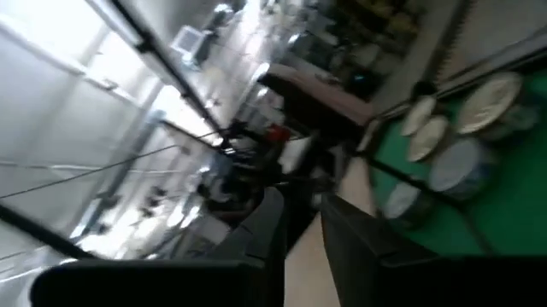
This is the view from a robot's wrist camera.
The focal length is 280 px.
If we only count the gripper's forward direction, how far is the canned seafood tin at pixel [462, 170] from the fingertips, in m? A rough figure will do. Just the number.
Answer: 0.22
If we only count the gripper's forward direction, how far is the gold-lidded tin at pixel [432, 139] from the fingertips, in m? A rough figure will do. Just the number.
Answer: 0.32
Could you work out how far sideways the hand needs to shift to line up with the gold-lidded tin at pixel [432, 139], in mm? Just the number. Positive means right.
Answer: +233
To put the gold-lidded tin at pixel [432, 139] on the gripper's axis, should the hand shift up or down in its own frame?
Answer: down
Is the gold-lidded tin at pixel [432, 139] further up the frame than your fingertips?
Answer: yes
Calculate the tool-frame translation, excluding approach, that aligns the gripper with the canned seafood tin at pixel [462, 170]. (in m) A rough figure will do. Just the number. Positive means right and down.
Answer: +0.22, +0.08
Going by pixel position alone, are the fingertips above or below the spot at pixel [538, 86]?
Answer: below
